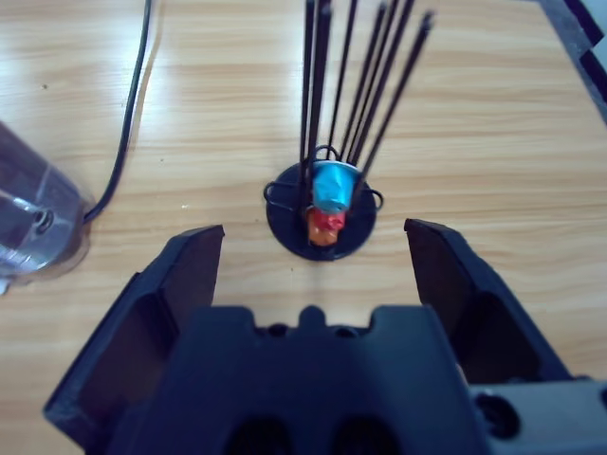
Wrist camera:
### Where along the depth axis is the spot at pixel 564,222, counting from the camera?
0.304 m

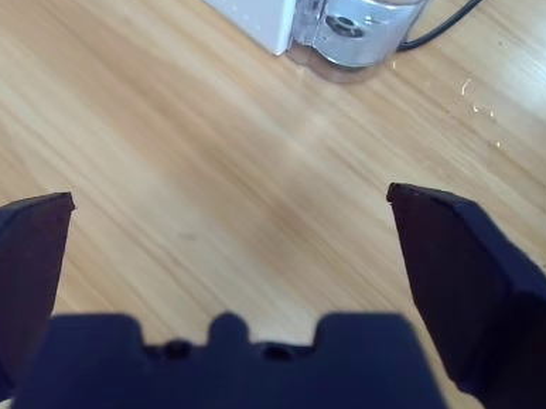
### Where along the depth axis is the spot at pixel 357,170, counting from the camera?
0.322 m

